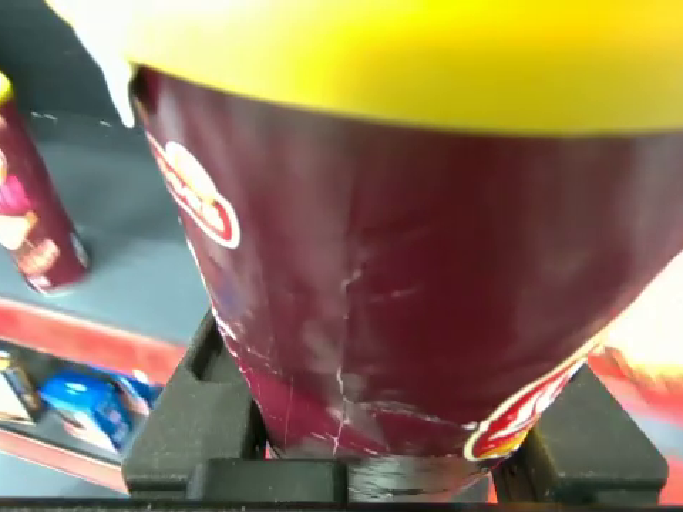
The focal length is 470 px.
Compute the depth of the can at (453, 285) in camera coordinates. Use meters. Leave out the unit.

0.048

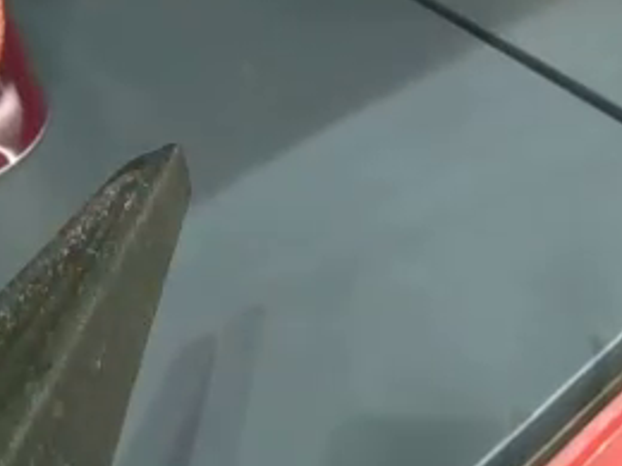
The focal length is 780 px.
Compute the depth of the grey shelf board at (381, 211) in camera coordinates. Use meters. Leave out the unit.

0.234

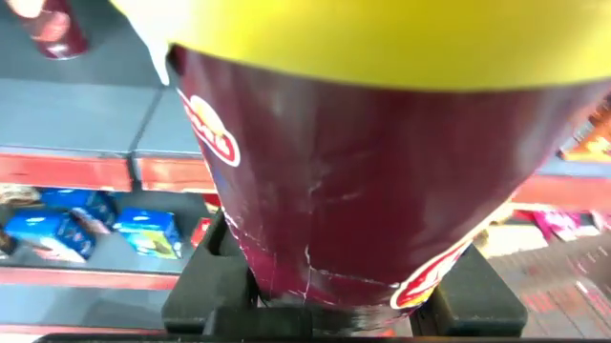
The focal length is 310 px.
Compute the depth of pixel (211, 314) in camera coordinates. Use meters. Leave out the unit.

0.070

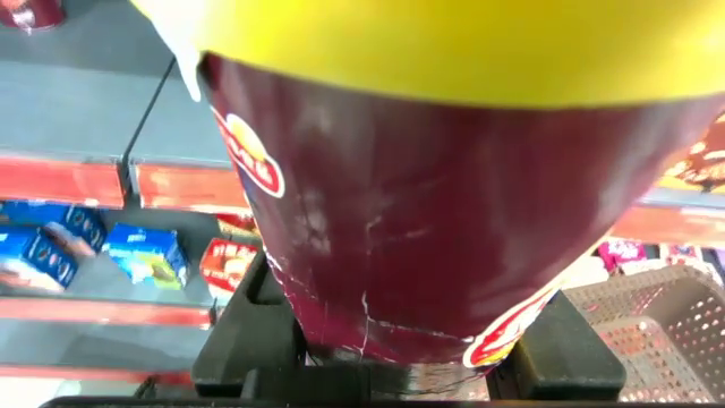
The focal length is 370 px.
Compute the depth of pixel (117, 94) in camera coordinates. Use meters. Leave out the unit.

0.403

